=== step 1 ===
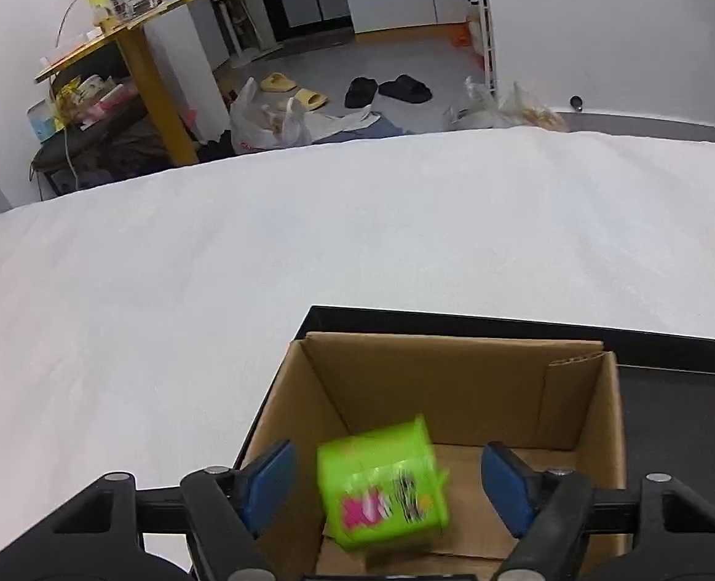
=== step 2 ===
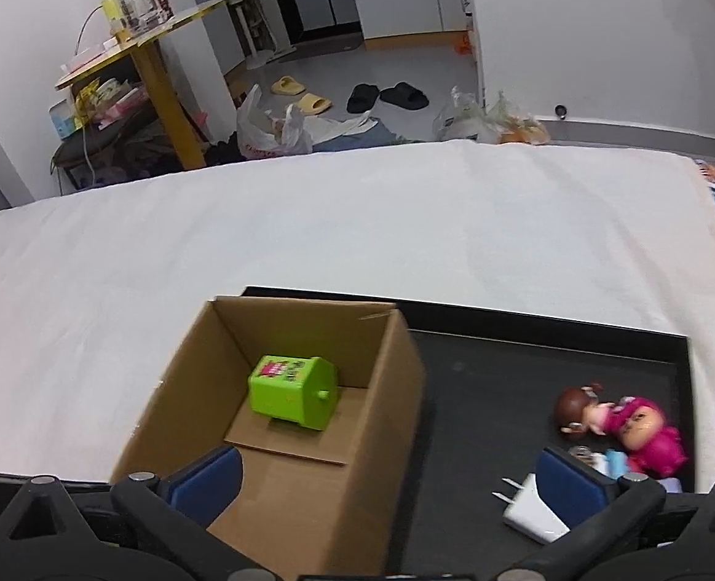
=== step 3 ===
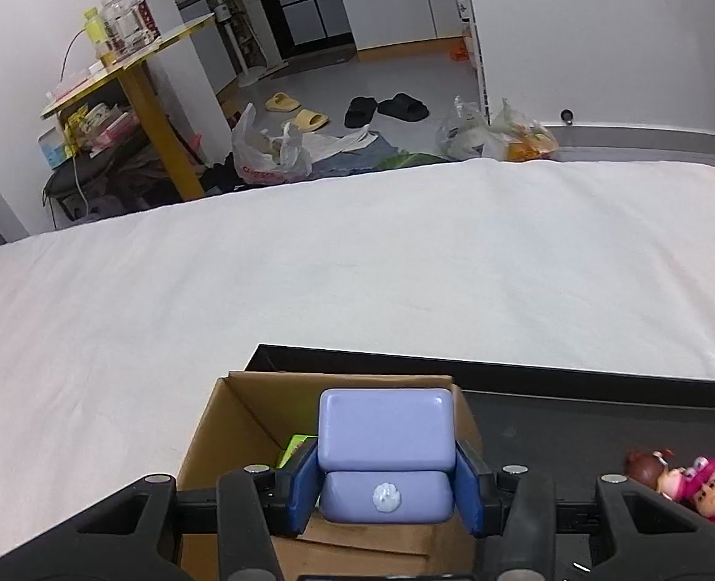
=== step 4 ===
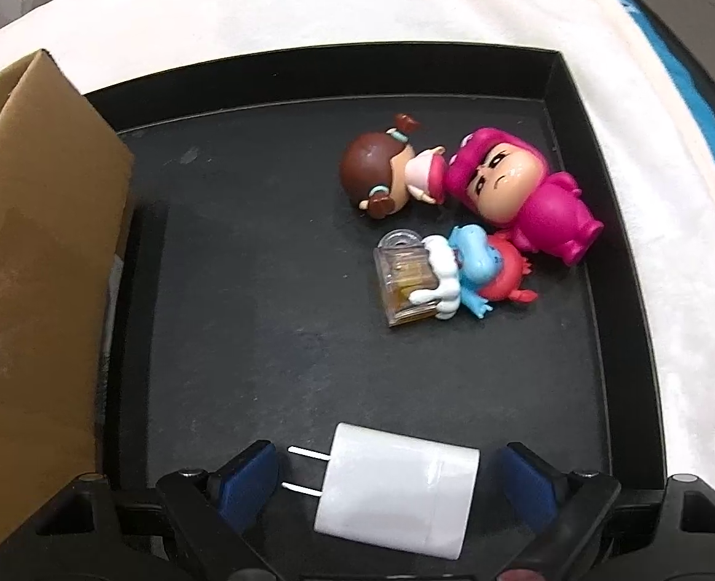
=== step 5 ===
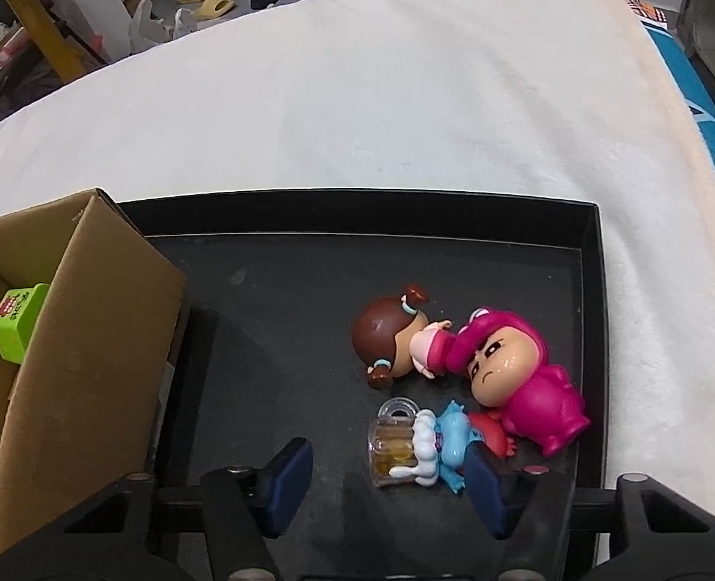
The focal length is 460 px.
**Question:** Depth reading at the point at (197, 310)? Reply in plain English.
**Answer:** I'd estimate 249 mm.

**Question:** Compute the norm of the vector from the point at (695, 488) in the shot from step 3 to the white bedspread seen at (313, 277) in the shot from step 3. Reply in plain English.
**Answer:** It comes to 406 mm.

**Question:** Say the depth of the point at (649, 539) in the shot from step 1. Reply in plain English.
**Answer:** Maybe 55 mm.

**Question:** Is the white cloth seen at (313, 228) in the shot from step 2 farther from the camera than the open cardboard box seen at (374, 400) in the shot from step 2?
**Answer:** Yes.

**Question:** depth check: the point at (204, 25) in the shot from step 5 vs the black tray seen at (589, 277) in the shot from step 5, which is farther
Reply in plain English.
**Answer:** The point at (204, 25) in the shot from step 5 is the farther one.

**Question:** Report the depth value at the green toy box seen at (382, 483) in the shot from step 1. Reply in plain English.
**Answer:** Maybe 189 mm.

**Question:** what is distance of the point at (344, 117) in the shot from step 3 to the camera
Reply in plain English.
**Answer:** Estimated at 1888 mm.

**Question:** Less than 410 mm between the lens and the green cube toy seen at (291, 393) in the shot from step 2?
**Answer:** Yes.

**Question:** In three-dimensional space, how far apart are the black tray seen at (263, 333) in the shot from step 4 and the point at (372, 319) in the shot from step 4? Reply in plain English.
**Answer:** Roughly 41 mm in a straight line.

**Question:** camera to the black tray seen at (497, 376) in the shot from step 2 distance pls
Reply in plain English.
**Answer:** Maybe 343 mm.

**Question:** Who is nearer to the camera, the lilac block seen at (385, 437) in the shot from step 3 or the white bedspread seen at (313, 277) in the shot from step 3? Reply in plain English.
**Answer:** the lilac block

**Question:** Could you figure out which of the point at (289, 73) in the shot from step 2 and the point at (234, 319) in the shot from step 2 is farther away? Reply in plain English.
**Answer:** The more distant is the point at (289, 73) in the shot from step 2.

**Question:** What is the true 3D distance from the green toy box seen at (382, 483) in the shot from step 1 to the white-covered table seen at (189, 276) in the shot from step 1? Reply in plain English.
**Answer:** About 346 mm apart.

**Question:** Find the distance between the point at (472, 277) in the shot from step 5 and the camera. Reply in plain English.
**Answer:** Estimated at 217 mm.

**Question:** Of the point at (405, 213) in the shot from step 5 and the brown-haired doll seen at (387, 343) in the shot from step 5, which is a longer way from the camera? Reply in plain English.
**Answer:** The point at (405, 213) in the shot from step 5 is the farther one.

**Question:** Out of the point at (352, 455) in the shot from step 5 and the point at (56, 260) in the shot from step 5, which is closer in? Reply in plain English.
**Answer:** The point at (352, 455) in the shot from step 5 sits closer.

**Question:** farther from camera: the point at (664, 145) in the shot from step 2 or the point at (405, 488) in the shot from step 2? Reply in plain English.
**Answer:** The point at (664, 145) in the shot from step 2 is the more distant one.

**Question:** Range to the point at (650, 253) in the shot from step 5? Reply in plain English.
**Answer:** 196 mm, roughly.

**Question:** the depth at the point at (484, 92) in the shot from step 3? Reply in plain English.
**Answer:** The point at (484, 92) in the shot from step 3 sits about 1343 mm away.

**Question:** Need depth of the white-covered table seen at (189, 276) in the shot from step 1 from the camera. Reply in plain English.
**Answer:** It's 462 mm away.

